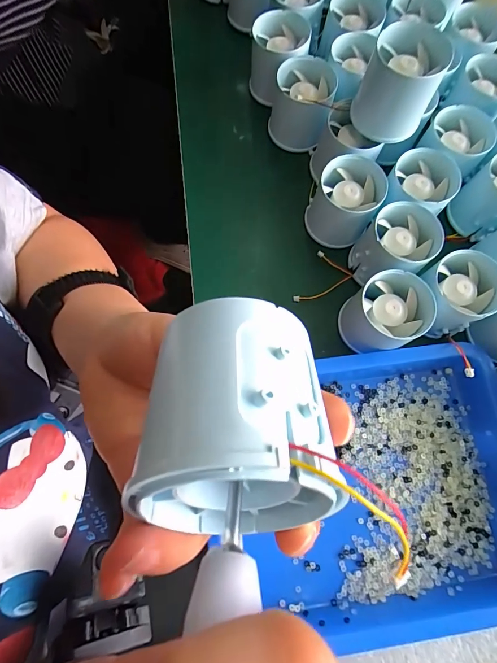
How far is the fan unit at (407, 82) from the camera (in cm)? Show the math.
Opposite edges: (428, 24), (369, 139)
Real size ≈ 9.8 cm
Apparent size = sqrt((428 - 369)^2 + (139 - 24)^2) = 129 px
Focal length ≈ 340 px
Depth = focal length * real size / apparent size = 340 * 9.8 / 129 = 25.8 cm
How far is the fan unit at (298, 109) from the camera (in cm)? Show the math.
Opposite edges: (311, 56), (293, 153)
Real size ≈ 8.9 cm
Apparent size = sqrt((311 - 293)^2 + (153 - 56)^2) = 99 px
Depth = focal length * real size / apparent size = 340 * 8.9 / 99 = 30.6 cm
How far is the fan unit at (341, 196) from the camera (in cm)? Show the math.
Opposite edges: (365, 157), (325, 247)
Real size ≈ 8.2 cm
Apparent size = sqrt((365 - 325)^2 + (247 - 157)^2) = 98 px
Depth = focal length * real size / apparent size = 340 * 8.2 / 98 = 28.4 cm
